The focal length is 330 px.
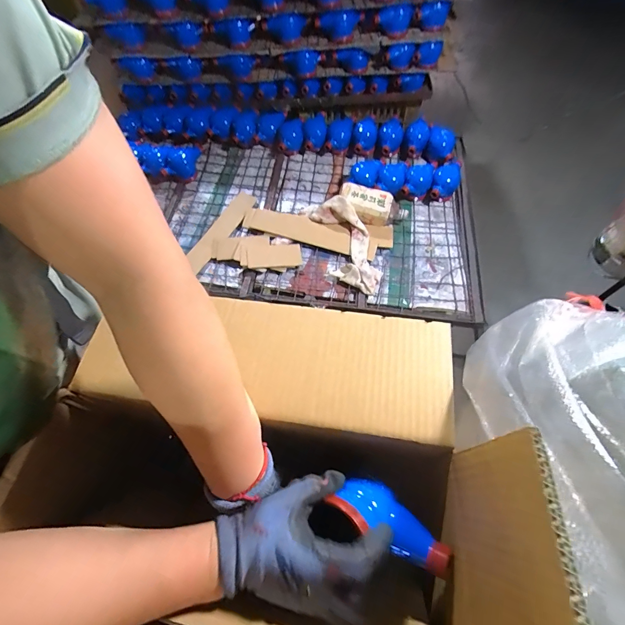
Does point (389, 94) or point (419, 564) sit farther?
point (389, 94)

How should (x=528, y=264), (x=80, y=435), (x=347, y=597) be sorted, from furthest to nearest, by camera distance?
1. (x=528, y=264)
2. (x=80, y=435)
3. (x=347, y=597)

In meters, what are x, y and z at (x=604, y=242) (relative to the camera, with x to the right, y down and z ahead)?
(0.657, -0.158, 0.734)

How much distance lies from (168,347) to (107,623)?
20.4 cm

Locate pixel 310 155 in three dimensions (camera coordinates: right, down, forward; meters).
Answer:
(-0.006, -0.562, 1.168)

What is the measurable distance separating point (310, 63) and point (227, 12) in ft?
1.060

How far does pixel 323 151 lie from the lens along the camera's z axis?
3.754ft

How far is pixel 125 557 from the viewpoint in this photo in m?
0.255

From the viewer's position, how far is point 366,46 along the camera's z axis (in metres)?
1.156

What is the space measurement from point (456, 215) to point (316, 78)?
2.566ft

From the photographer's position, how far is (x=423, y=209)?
104.6 cm

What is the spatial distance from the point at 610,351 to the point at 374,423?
199 mm

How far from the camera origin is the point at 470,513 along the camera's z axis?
266 millimetres

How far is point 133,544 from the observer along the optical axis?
266 millimetres

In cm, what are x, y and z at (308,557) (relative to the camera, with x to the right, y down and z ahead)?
(-0.3, 19.8, 26.4)

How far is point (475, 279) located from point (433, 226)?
21.2cm

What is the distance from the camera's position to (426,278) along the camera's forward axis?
92.4cm

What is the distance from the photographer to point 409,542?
30.2 cm

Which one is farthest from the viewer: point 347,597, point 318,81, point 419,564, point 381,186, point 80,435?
point 318,81

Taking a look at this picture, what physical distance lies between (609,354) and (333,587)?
283 millimetres

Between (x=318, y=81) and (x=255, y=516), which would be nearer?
(x=255, y=516)

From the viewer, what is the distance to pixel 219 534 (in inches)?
11.17

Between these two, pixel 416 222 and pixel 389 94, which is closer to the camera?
pixel 416 222
